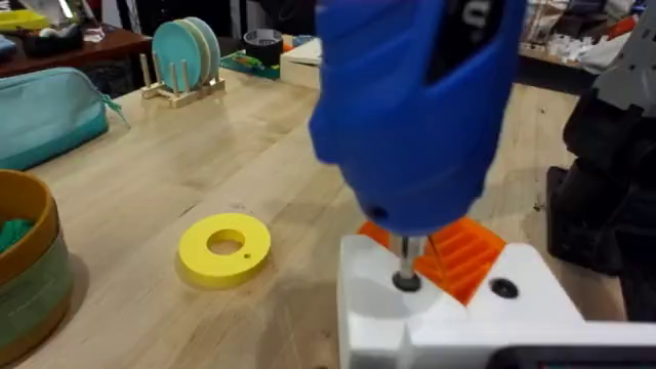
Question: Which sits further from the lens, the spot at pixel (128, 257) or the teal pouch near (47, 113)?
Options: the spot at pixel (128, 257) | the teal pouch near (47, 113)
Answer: the teal pouch near (47, 113)

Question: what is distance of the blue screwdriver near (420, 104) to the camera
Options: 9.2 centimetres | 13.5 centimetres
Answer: 9.2 centimetres

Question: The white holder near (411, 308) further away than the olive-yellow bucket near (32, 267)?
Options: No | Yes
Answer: No

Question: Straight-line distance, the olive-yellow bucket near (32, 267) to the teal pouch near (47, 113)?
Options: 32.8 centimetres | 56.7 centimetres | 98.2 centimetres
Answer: 32.8 centimetres

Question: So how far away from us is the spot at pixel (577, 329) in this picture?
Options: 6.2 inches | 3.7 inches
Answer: 3.7 inches

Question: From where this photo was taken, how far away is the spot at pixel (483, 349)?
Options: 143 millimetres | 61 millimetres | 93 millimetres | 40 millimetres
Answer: 93 millimetres

